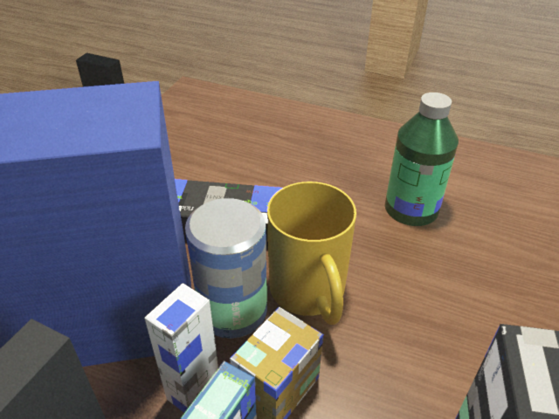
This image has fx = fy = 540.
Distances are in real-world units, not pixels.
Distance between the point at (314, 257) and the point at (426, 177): 178 mm
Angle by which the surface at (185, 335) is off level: 90 degrees
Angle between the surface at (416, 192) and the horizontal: 90 degrees
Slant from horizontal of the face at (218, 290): 90 degrees
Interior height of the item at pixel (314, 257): 96 mm
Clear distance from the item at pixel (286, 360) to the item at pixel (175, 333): 21 mm
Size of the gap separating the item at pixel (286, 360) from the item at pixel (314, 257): 28 mm
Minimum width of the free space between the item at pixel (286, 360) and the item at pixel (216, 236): 29 mm
